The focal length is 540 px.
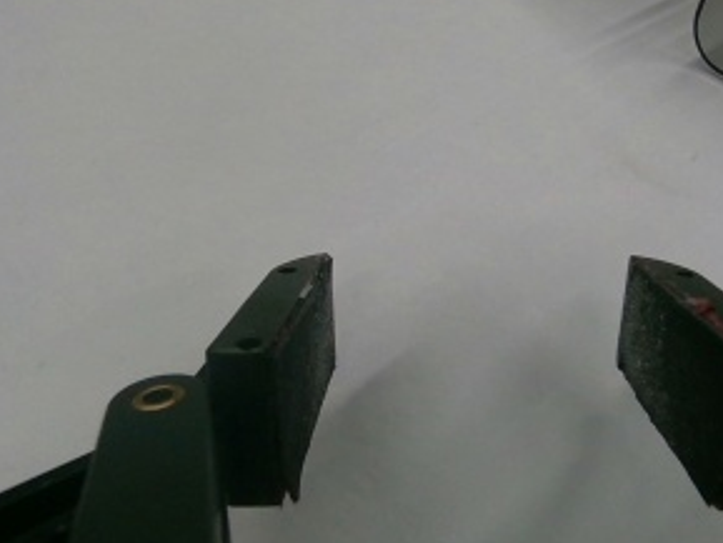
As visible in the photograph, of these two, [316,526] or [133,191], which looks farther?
[133,191]

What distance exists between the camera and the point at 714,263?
0.17 m

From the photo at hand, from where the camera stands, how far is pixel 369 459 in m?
0.13

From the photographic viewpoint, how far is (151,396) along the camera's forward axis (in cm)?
7.2

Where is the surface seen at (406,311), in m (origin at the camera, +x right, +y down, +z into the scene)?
(0.014, 0.012, 0.161)

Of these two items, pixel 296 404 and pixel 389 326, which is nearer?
pixel 296 404

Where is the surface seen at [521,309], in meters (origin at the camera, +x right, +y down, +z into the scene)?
(0.049, 0.011, 0.160)

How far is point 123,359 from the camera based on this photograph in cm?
14.8

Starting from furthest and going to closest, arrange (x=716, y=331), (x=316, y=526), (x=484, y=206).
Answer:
1. (x=484, y=206)
2. (x=316, y=526)
3. (x=716, y=331)

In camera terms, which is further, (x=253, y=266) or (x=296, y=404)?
(x=253, y=266)

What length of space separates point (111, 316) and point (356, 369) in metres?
0.07

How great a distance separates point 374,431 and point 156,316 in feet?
0.22

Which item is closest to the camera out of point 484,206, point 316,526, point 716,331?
point 716,331

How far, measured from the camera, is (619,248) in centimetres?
17.2

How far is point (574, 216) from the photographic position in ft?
0.59

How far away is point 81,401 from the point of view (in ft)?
0.46

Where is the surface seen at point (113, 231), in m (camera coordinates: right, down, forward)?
(-0.075, -0.012, 0.174)

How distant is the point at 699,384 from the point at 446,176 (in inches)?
4.92

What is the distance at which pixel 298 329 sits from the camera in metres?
0.08

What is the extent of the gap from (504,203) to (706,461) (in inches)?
4.70

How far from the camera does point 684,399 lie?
0.08m

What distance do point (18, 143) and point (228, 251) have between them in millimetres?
88

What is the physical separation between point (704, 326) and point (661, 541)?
2.94 inches
